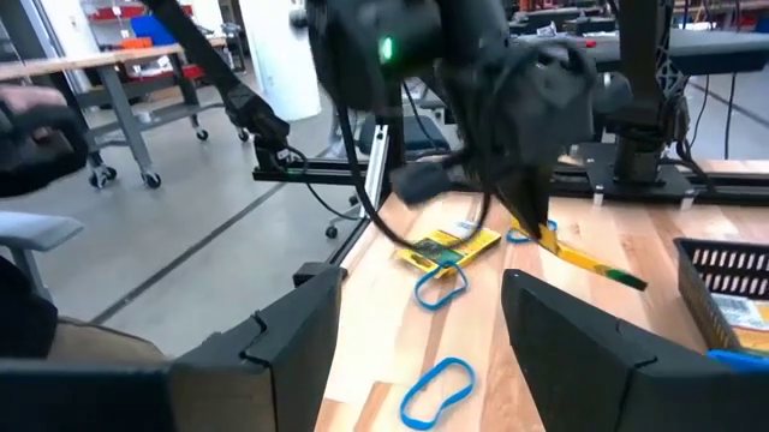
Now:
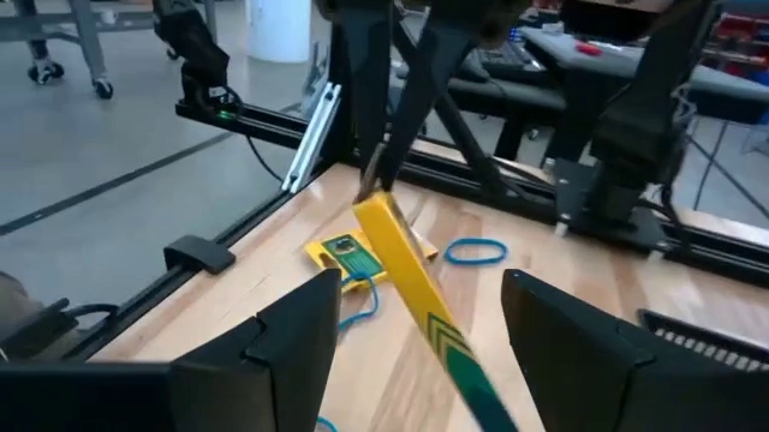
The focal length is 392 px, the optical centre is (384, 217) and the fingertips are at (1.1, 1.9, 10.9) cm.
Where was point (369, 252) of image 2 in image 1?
[447, 246]
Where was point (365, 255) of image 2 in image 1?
[445, 249]
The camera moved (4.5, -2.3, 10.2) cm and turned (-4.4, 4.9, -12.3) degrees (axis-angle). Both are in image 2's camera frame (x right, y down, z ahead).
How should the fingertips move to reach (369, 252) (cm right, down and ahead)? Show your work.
Match in image 1: (447, 246)
Lens distortion: small
With the camera's turn undone = (447, 246) rotated by (4.4, -4.9, 12.3) degrees = (409, 225)
Parallax in x = 409 - 369 = 40 px
Pixels from centre = 409 - 384 = 25 px
Depth = (focal length * move right - pixels from centre * move ahead) / parallax = (392 * 4.5 - 25 * 10.2) / 40 = (1764 - 255) / 40 = 1509 / 40 = 37.7 cm
Right of the camera = (x - centre x) * depth / focal length = (369 - 384) * 37.7 / 392 = -1.4 cm
Down from the camera = (y - centre y) * depth / focal length = (252 - 217) * 37.7 / 392 = 3.4 cm
Offset = (right, down, depth) - fingertips = (-1.4, 3.4, 37.7) - (1.1, 1.9, 10.9) = (-2.5, 1.5, 26.8) cm
Between the fingers? no
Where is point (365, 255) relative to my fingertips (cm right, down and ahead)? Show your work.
Match in image 1: (445, 249)
Lens distortion: small
With the camera's turn undone = (445, 249) rotated by (4.4, -4.9, 12.3) degrees = (406, 227)
Parallax in x = 406 - 365 = 41 px
Pixels from centre = 406 - 384 = 22 px
Depth = (focal length * move right - pixels from centre * move ahead) / parallax = (392 * 4.5 - 22 * 10.2) / 41 = (1764 - 224.4) / 41 = 1539.6 / 41 = 37.6 cm
Right of the camera = (x - centre x) * depth / focal length = (365 - 384) * 37.6 / 392 = -1.8 cm
Down from the camera = (y - centre y) * depth / focal length = (255 - 217) * 37.6 / 392 = 3.6 cm
Offset = (right, down, depth) - fingertips = (-1.8, 3.6, 37.6) - (1.1, 1.9, 10.9) = (-2.9, 1.7, 26.7) cm
Between the fingers? no
